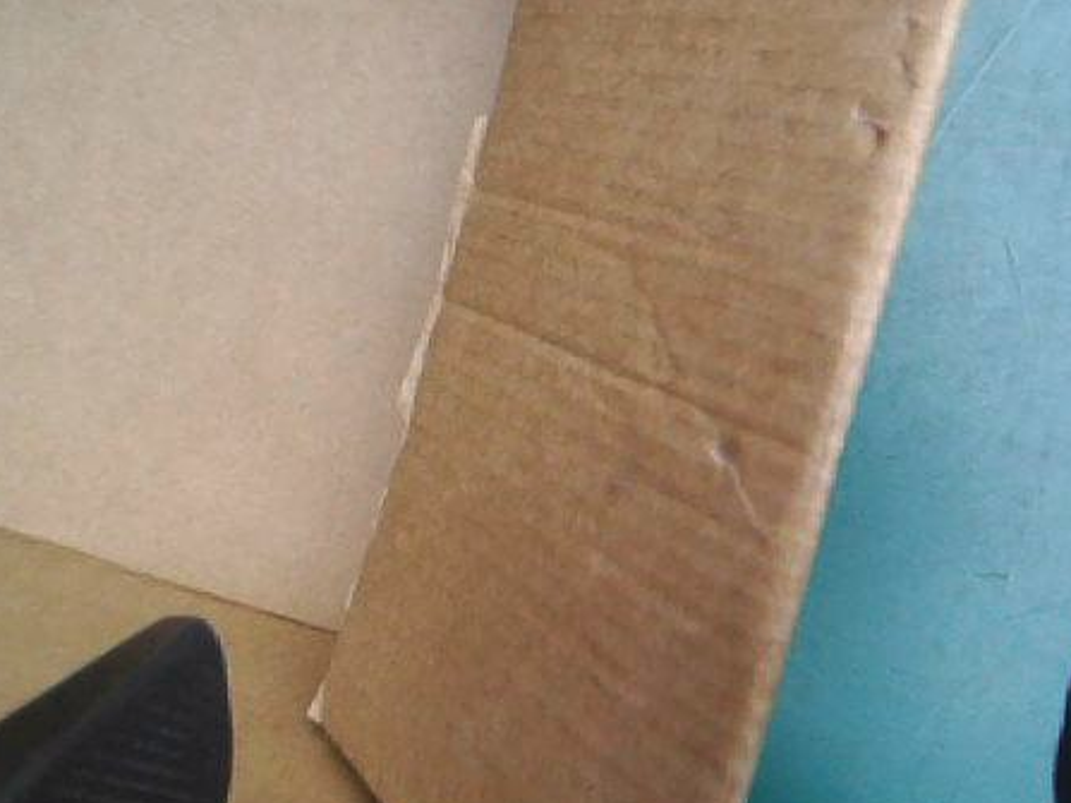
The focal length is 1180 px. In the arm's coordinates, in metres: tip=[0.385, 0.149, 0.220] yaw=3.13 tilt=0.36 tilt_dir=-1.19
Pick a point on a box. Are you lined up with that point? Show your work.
Box: pixel (176, 123)
Where the gripper would land: (726, 533)
Gap right in the image ≈ -0.120 m
Gap up in the image ≈ 0.086 m
Image right, in the arm's axes = (cos(yaw), sin(yaw)) = (cos(3.13), sin(3.13)) = (-1.000, 0.012)
Image up, in the arm's axes = (-sin(yaw), cos(yaw)) = (-0.012, -1.000)
Move = gap right · image right + gap up · image up = -0.120 · (-1.000, 0.012) + 0.086 · (-0.012, -1.000) = (0.119, -0.087) m
Goal = tip + move = (0.385, 0.149) + (0.119, -0.087) = (0.504, 0.062) m
Distance to move = √(0.119² + (-0.087)²) = 0.147 m
Lined up (within 0.02 m)? 0.147 ≥ 0.02, so no
